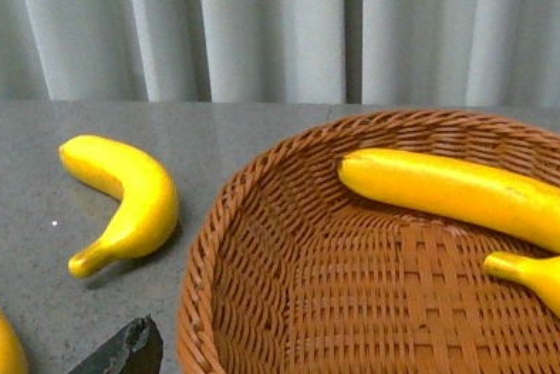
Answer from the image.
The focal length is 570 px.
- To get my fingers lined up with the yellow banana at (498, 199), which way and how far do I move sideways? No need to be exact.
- Best guess: 10 cm right.
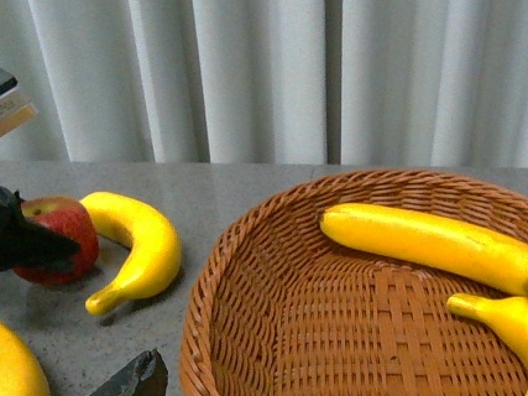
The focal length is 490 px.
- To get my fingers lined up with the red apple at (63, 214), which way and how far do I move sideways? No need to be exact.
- Best guess: 20 cm left.
